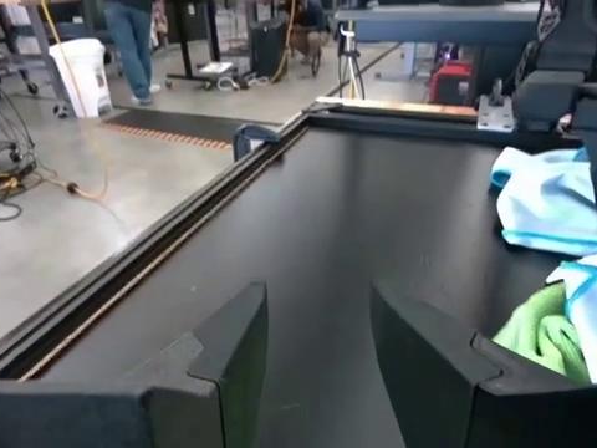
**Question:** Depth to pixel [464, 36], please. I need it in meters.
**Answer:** About 0.877 meters.

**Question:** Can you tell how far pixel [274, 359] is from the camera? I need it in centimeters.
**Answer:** Approximately 29.6 centimeters.

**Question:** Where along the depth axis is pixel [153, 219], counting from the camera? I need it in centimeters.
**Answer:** Somewhere near 206.8 centimeters.

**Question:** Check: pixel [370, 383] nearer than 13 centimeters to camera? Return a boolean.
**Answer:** false

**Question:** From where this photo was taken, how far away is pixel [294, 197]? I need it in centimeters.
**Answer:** Looks like 50.5 centimeters.

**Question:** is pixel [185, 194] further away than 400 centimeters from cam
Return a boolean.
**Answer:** false

